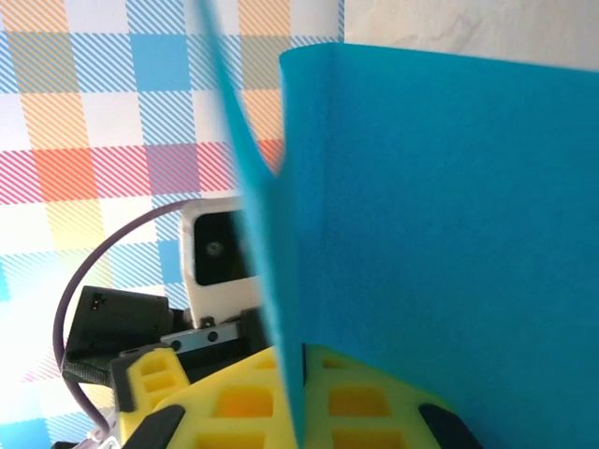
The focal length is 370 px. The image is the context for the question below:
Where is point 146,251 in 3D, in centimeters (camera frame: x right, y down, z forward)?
(-27.1, 4.6, 66.8)

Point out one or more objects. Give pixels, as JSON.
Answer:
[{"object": "paper", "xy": [440, 215]}]

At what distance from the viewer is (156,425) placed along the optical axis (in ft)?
0.190

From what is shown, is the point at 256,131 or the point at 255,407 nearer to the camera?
the point at 255,407

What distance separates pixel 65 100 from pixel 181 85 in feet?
0.599

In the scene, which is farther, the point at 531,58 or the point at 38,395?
the point at 38,395

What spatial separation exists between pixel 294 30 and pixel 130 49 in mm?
272

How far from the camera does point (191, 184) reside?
0.662 meters

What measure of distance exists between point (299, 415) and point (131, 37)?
0.669 meters

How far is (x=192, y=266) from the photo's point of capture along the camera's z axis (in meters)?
0.201

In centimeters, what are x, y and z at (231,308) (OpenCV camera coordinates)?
(-3.7, 4.9, 21.6)

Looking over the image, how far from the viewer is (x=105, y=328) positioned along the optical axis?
0.237m

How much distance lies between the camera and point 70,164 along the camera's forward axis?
1.998 ft

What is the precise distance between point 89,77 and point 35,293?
39.1 cm

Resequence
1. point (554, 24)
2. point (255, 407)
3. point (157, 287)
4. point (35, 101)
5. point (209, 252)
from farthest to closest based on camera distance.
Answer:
point (157, 287) → point (35, 101) → point (554, 24) → point (209, 252) → point (255, 407)

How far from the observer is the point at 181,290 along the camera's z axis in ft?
2.308

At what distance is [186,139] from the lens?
64.0 cm

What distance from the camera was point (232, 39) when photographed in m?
0.613
